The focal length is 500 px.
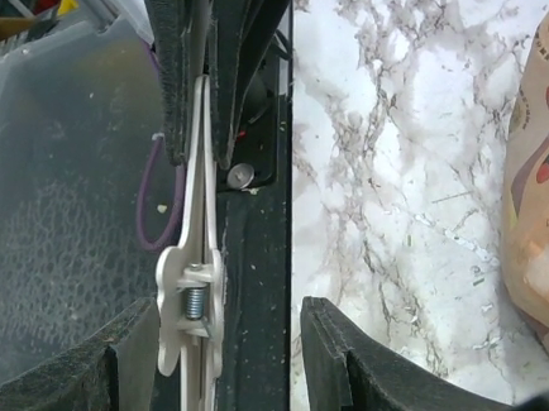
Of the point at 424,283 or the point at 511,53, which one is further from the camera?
the point at 511,53

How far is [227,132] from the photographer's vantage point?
160mm

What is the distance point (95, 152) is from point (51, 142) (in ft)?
0.324

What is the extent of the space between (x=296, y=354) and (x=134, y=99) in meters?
0.410

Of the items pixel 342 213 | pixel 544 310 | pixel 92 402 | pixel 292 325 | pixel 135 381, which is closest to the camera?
pixel 92 402

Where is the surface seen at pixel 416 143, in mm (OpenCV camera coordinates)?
(123, -53, 444)

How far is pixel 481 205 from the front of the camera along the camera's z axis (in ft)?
1.288

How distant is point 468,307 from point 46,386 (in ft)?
1.097

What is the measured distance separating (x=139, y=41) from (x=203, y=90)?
0.605 meters

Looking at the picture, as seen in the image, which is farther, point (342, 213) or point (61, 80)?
point (61, 80)

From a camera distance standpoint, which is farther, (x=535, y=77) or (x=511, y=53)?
(x=511, y=53)

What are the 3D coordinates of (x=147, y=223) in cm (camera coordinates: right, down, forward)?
(-13.5, 1.9, 52.5)

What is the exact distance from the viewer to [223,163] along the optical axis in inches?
6.56

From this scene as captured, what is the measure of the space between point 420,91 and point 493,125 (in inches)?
3.03

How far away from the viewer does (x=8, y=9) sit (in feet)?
8.172

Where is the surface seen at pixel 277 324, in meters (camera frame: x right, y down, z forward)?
(0.003, 0.100, 0.412)

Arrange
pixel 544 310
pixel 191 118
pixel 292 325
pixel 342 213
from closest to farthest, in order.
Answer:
pixel 191 118 → pixel 544 310 → pixel 292 325 → pixel 342 213

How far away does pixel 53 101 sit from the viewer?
2.389ft

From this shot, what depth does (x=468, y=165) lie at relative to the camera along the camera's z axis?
0.413m

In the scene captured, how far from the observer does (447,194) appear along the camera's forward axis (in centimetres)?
40.8

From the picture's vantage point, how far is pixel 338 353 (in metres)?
0.096

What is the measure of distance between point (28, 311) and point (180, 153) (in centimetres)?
47.0

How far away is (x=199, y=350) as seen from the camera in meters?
0.178
